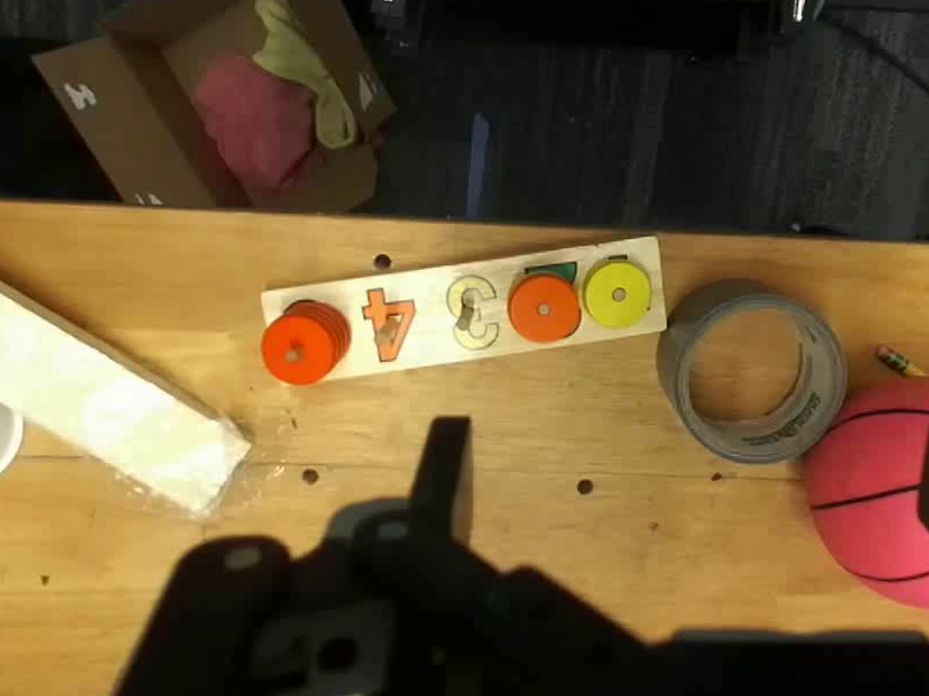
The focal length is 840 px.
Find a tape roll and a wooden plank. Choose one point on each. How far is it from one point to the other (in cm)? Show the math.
Tape roll: at (770, 438), depth ≈ 46.3 cm
Wooden plank: at (443, 340), depth ≈ 46.5 cm
Gap across the image ≈ 18.8 cm
Depth gap = 46.5 - 46.3 = 0.2 cm
Total distance = √(gap across the image² + depth gap²) = √(18.8² + 0.2²) = 18.8 cm
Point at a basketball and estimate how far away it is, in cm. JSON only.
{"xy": [862, 464], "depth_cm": 41.6}
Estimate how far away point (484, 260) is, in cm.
46.1
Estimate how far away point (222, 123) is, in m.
1.228
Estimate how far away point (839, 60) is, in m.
1.310
